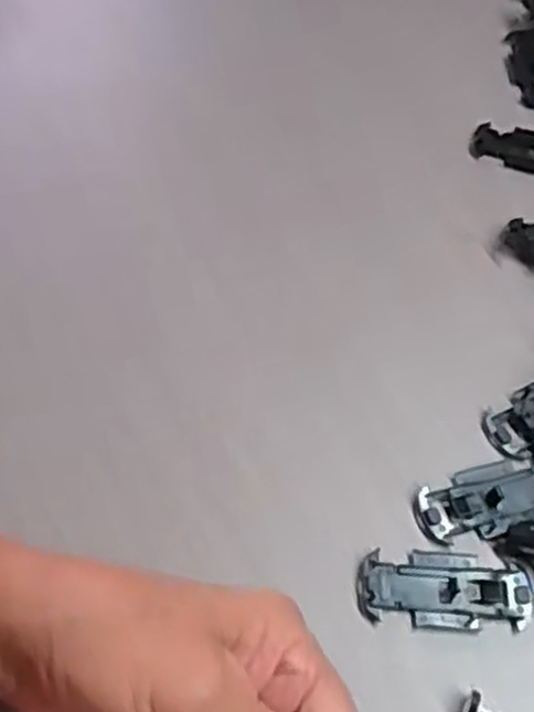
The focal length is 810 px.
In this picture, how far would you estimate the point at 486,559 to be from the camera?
0.32 m

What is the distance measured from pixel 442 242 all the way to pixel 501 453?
11.9 centimetres

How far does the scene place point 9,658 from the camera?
23.0 cm

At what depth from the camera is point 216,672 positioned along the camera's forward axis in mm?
216

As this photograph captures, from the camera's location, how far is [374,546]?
12.58 inches

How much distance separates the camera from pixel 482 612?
0.31m

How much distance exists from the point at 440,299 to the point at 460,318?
1.4cm

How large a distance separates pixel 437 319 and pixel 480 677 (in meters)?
0.16

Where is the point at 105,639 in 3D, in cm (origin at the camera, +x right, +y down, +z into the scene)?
(-4.5, 8.0, 22.0)

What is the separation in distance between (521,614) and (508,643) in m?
0.01

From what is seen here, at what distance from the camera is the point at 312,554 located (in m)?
0.32

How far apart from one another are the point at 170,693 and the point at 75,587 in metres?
0.04

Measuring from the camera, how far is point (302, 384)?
365 mm

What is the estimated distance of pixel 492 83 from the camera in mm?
476

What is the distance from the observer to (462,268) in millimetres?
405

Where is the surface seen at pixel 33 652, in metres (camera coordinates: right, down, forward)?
(-0.066, 0.085, 0.223)

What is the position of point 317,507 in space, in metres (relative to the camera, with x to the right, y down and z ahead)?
(0.021, 0.064, 0.331)

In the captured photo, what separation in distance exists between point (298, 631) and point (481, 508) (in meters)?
0.12
